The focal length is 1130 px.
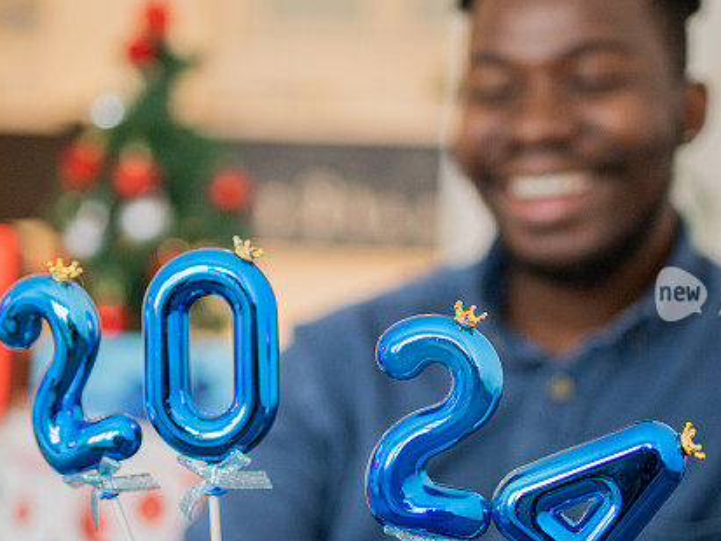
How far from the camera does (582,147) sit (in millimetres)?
569

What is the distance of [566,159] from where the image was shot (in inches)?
22.6

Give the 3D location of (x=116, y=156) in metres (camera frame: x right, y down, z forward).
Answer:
(-0.38, -0.18, 1.76)

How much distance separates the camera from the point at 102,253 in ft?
5.56

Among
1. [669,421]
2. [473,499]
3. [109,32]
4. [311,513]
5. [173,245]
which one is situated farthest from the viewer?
[109,32]

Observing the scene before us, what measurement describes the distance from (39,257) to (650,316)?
304cm

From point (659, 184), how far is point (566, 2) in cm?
11

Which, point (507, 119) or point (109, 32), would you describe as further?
point (109, 32)

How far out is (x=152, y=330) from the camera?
403 mm

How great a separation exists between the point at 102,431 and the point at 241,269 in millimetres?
81

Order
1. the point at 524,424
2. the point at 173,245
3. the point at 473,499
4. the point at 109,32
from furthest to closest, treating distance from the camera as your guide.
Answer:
the point at 109,32
the point at 173,245
the point at 524,424
the point at 473,499

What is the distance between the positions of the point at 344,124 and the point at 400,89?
27 centimetres

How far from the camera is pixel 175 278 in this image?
0.39 meters

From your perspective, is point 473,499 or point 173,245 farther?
point 173,245

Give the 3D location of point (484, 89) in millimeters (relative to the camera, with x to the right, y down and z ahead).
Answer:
(65, -95, 597)

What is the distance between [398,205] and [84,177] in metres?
3.02

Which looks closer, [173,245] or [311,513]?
[311,513]

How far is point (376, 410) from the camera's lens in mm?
658

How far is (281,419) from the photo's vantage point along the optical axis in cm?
72

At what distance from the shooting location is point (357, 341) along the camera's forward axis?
0.71 m

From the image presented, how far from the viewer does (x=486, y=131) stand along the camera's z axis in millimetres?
606

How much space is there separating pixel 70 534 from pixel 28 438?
11cm

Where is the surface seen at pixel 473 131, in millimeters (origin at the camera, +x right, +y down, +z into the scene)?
(61, -75, 615)
